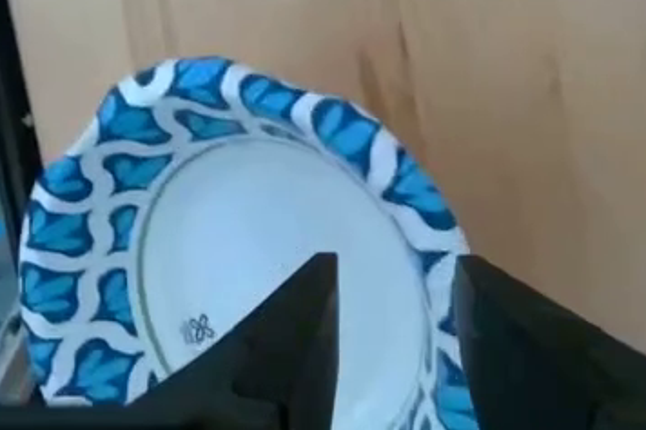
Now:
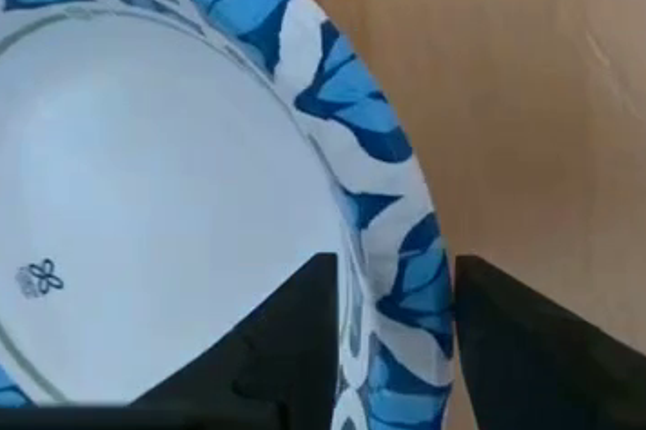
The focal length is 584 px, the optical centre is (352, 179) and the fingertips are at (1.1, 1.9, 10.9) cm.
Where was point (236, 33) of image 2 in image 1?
[344, 155]
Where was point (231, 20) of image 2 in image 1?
[341, 148]
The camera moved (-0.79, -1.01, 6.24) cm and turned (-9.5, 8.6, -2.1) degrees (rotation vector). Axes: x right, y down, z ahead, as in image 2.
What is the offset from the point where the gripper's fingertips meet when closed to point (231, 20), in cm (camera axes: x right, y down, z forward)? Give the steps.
Match in image 1: (341, 148)
Lens distortion: small
With the camera's turn undone = (341, 148) rotated by (9.5, -8.6, 2.1) degrees = (254, 46)
Shift in y = 46 − 20 = 26 px
Pixels from centre = 46 − 179 = -133 px
Depth = (focal length × move down − pixels from centre × move ahead) ÷ shift = (584 × (-1.01) − (-133) × 6.24) ÷ 26 = (-589.84 − (-829.92)) ÷ 26 = 240.08 ÷ 26 = 9.2 cm
Right of the camera = (x − centre x) × depth ÷ focal length = (231 − 352) × 9.2 ÷ 584 = -1.9 cm
Down from the camera = (y − centre y) × depth ÷ focal length = (20 − 179) × 9.2 ÷ 584 = -2.5 cm
Offset = (right, down, depth) − fingertips = (-1.9, -2.5, 9.2) − (1.1, 1.9, 10.9) = (-3.0, -4.4, -1.7) cm
Between the fingers? no
